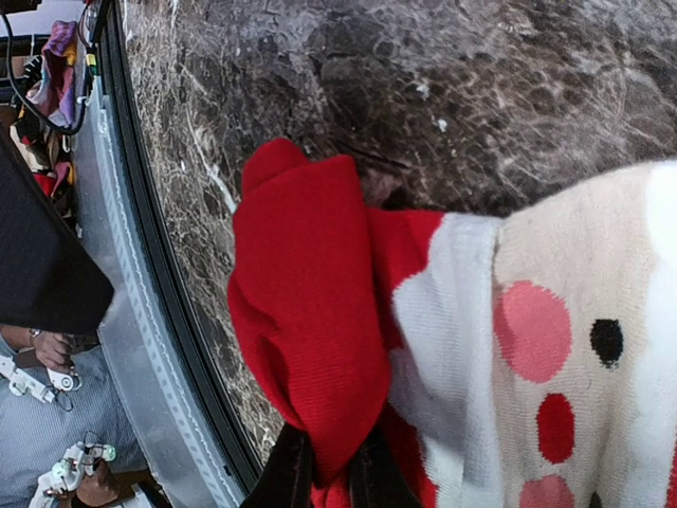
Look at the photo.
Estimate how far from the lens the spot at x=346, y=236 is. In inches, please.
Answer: Approximately 2.7 in.
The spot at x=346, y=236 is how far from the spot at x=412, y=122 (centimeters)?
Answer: Best guess: 2.8 cm.
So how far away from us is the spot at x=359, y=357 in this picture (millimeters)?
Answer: Somewhere near 69 mm.
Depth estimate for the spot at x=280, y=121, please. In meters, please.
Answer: The camera is 0.100 m from the spot at x=280, y=121.
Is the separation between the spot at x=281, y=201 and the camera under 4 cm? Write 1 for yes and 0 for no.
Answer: 0
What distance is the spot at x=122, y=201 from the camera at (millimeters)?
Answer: Roughly 231 mm from the viewpoint.
